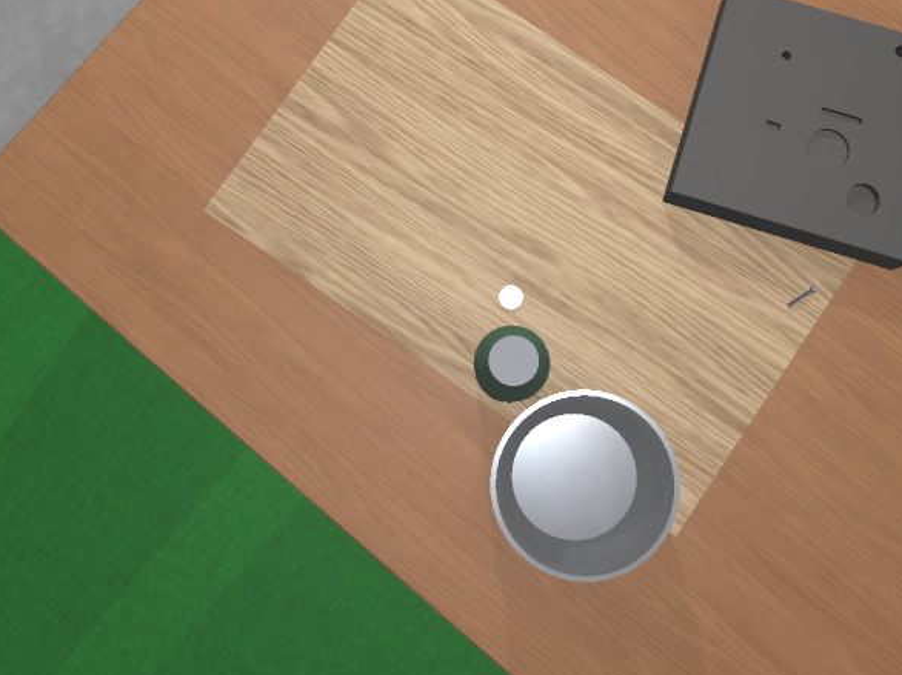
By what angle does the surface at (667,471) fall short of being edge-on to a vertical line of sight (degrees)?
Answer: 5°
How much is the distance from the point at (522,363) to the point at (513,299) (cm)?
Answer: 12 cm
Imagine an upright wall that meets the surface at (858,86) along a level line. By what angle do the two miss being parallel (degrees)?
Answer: 90°
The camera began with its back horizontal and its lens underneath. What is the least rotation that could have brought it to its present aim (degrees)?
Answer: 5°
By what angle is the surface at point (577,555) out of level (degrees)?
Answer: 75°
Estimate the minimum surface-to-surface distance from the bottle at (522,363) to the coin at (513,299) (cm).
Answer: 2 cm
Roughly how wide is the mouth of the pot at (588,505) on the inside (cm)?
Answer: 11 cm
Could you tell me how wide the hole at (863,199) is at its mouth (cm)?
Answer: 2 cm
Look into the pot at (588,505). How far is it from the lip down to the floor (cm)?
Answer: 6 cm
